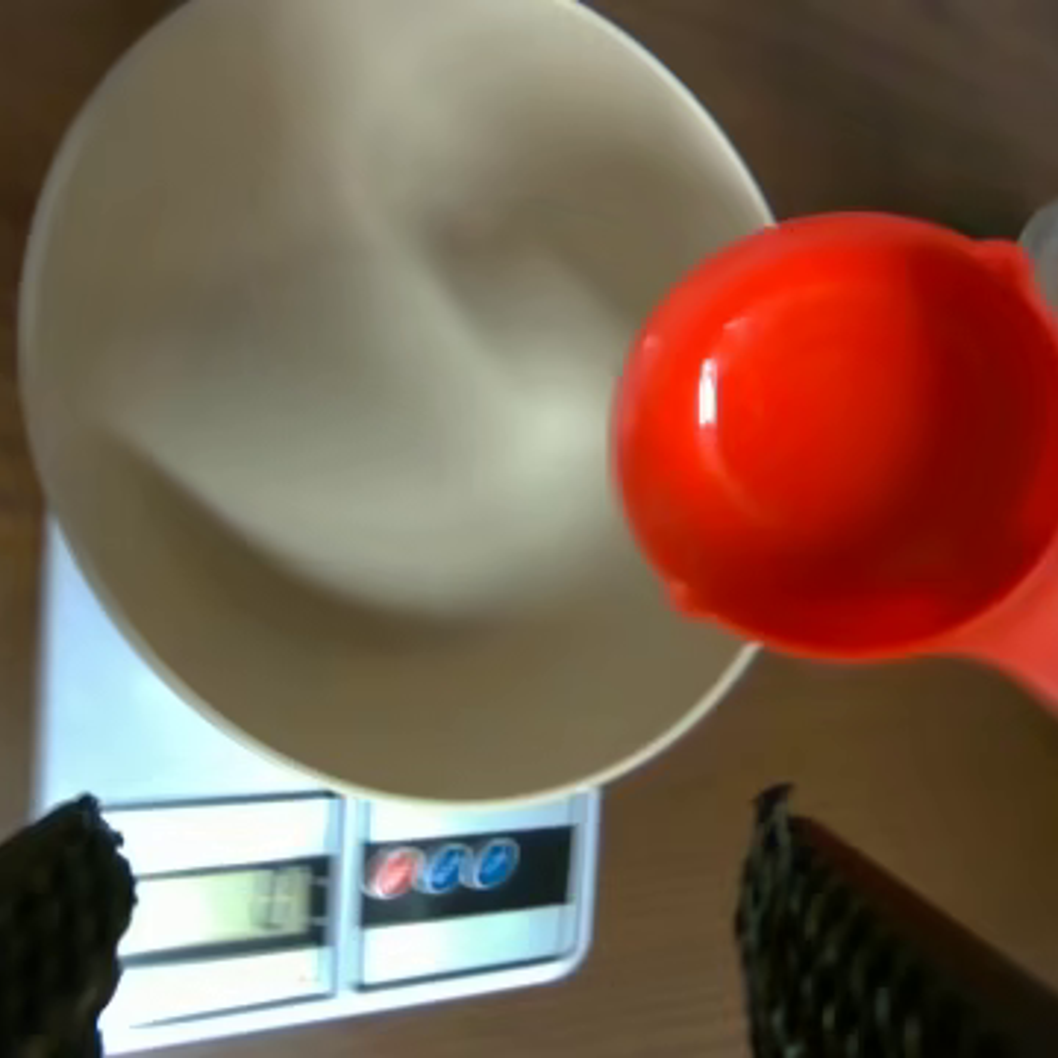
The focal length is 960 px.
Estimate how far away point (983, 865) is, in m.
0.37
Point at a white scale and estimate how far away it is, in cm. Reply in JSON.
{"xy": [339, 906], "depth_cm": 25.1}
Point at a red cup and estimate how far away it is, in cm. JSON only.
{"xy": [856, 424], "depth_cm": 14.2}
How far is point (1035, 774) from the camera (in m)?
0.39
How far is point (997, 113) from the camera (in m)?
0.41
